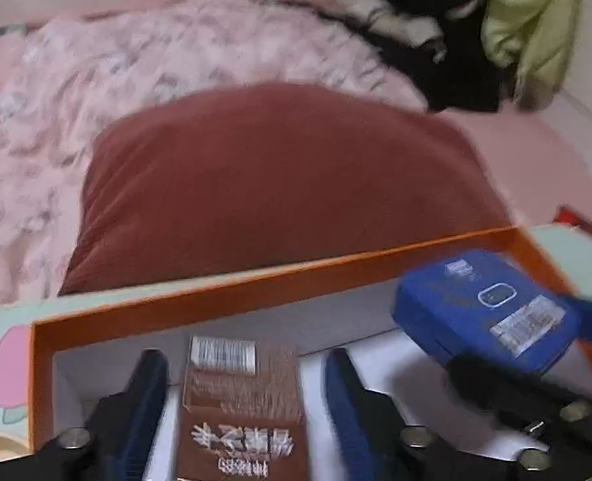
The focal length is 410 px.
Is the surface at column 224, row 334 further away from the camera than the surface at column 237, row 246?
no
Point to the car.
I can't find the car in this picture.
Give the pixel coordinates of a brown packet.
column 243, row 424
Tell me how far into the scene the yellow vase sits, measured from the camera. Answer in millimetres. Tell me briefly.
I don't see the yellow vase anywhere in the frame.
